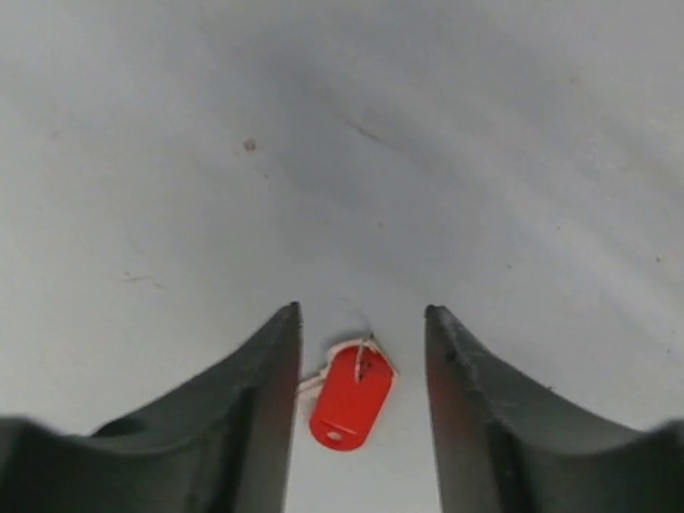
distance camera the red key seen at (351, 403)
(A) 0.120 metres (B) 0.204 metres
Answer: B
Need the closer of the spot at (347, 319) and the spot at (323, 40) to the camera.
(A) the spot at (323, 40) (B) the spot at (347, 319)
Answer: A
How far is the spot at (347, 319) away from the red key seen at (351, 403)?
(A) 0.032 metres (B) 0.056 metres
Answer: A
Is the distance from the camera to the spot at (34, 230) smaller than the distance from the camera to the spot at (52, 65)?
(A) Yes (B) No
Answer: B
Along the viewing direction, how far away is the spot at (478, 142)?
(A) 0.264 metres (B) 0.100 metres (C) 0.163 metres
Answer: C
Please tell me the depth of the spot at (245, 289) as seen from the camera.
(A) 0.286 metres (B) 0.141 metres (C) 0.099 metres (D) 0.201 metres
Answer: D
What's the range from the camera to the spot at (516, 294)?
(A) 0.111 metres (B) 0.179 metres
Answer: B
